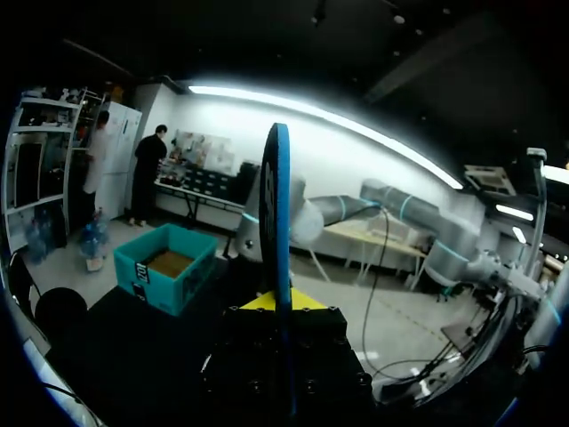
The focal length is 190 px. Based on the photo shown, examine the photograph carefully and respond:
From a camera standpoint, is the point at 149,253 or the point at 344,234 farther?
the point at 344,234

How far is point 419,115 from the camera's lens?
2.430 m

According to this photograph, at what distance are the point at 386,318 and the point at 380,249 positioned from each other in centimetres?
171.1

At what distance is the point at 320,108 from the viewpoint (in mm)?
2457

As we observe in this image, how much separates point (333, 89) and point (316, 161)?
1.327 metres

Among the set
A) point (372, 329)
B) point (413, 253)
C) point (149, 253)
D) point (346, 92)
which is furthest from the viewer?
point (413, 253)

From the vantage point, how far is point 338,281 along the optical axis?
2790mm

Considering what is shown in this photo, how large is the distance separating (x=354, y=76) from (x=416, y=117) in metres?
1.482

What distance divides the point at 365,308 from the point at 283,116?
3.306 m

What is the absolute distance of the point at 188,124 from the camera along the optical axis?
290.1cm

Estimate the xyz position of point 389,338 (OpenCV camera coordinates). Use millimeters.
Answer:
(1198, 1378, 1579)

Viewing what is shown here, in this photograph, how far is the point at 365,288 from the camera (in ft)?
8.967

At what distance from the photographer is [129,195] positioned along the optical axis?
2.468 meters

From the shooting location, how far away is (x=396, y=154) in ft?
10.254

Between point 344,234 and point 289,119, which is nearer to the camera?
point 344,234

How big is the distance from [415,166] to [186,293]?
14.037 feet

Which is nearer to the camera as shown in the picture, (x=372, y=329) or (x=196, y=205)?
(x=372, y=329)

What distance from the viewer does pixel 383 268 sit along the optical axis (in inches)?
140.16

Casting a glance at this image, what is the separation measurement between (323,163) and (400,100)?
6.170 feet

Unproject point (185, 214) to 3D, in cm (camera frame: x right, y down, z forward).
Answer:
(-192.2, -6.4, 325.9)

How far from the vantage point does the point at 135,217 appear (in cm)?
246.2

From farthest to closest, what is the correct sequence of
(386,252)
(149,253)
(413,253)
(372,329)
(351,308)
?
(386,252), (413,253), (351,308), (372,329), (149,253)

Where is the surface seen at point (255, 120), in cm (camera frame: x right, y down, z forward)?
(-51.8, -170.5, 294.3)
